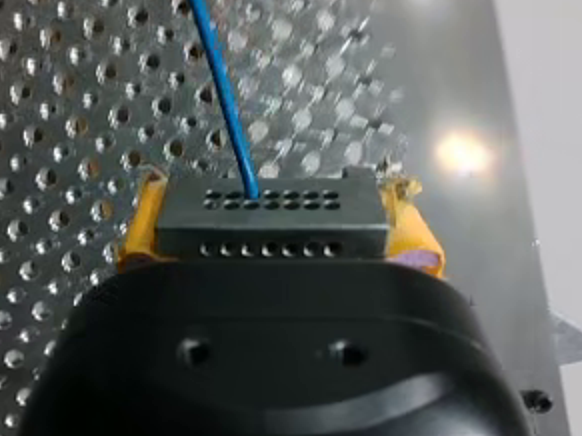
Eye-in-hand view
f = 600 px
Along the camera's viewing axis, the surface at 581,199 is 29.3 centimetres out.
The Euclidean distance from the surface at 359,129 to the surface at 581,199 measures 11.2 centimetres.
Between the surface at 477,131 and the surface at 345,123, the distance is 5.9 centimetres.
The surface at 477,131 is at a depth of 27.6 centimetres.
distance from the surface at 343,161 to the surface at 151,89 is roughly 9.2 centimetres
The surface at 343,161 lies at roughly 27.5 centimetres from the camera.
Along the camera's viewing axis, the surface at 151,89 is 26.6 centimetres out.
